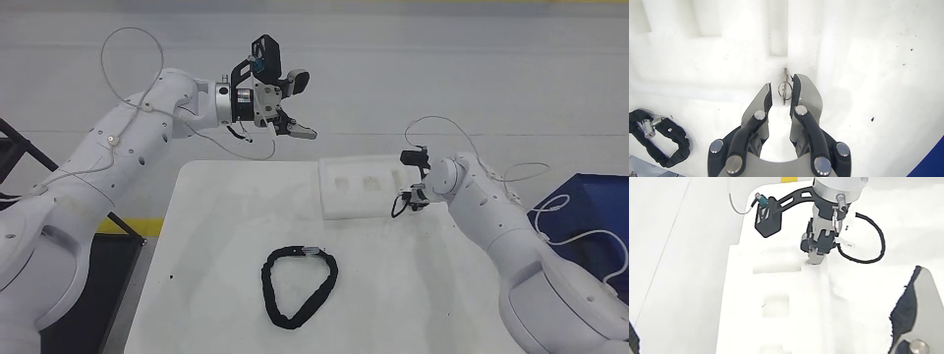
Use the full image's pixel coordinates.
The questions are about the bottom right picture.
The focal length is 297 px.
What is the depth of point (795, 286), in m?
0.560
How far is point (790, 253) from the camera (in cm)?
60.8
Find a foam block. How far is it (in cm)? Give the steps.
Location: (777, 340)
Edge pixels: (719, 323), (831, 323)
Size in pixels = 831 − 719 = 112 px
Real size ≈ 19.8 cm
Depth = focal length × real size / size in pixels = 297 × 19.8 / 112 = 52.5 cm
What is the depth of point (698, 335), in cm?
123.3
